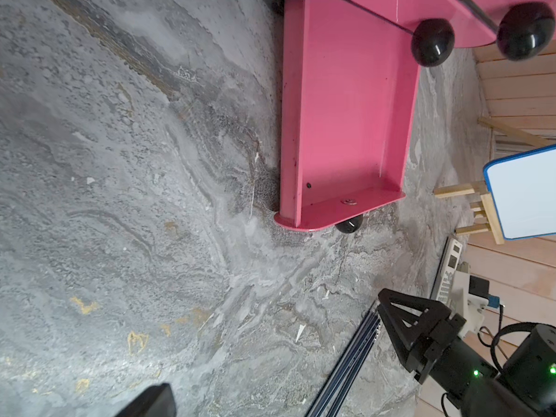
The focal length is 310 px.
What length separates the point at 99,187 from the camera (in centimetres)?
18.8

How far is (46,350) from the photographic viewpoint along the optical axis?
186 mm

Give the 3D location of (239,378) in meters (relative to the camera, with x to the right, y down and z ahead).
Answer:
(-0.032, 0.143, 0.285)

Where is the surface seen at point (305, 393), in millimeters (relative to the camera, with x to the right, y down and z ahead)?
(34, 201, 359)

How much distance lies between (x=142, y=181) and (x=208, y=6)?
0.358ft

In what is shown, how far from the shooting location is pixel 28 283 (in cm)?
17.6

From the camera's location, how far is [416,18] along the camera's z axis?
20.9 centimetres

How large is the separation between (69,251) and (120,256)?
25 millimetres

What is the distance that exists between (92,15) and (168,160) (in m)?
0.075

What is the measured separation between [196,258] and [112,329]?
0.063 meters

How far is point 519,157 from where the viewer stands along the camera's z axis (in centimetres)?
37.7

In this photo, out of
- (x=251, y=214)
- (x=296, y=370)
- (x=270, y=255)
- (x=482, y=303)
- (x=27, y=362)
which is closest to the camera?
(x=27, y=362)

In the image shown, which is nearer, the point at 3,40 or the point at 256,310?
the point at 3,40

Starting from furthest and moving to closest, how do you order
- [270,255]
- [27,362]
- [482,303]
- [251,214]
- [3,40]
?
[482,303] → [270,255] → [251,214] → [27,362] → [3,40]

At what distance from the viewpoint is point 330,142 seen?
29.0 centimetres

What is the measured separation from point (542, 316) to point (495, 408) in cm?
77.3

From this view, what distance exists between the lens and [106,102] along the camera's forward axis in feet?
0.599

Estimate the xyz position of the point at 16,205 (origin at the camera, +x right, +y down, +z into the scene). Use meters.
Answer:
(-0.121, -0.001, 0.167)

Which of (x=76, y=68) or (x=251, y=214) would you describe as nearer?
(x=76, y=68)

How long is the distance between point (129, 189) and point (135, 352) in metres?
0.100

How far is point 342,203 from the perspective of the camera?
0.976 ft

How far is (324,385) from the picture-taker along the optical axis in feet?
1.262

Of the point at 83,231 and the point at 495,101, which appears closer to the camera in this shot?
the point at 83,231
